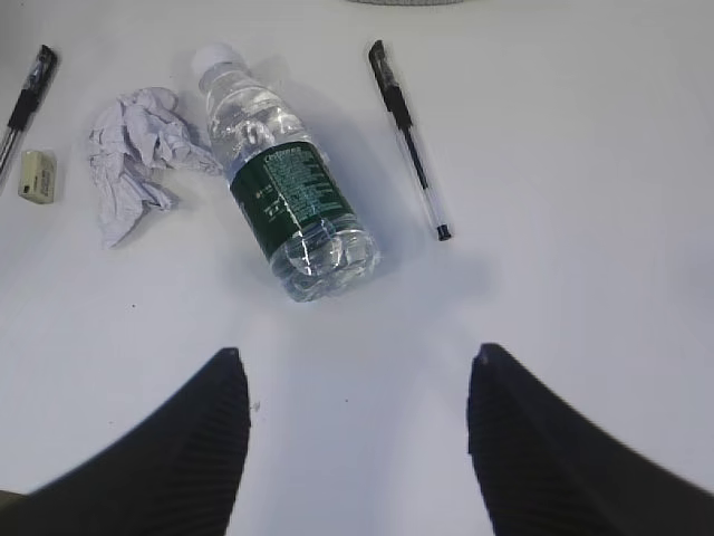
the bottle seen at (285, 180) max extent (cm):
18.1
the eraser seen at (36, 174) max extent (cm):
3.6
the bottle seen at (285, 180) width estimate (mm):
59
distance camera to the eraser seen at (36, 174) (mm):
375
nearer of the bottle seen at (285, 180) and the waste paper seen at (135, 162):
bottle
